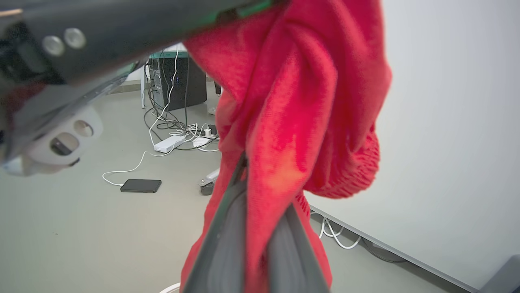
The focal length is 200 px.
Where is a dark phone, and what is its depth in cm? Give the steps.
Position in the image: (136, 185)
Opposite edges: (123, 185), (159, 186)
Size in the image = √((159 - 123)² + (186 - 185)²) = 36 px
Actual size ≈ 17.0 cm
Depth = focal length × actual size / size in the image = 200 × 17.0 / 36 = 94.4 cm
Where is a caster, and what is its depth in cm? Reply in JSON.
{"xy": [204, 191], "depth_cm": 90.2}
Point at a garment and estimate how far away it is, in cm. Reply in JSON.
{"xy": [295, 60], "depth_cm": 6.7}
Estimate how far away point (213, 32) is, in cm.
6.5
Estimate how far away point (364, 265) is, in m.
0.657
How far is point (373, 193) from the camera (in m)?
0.618
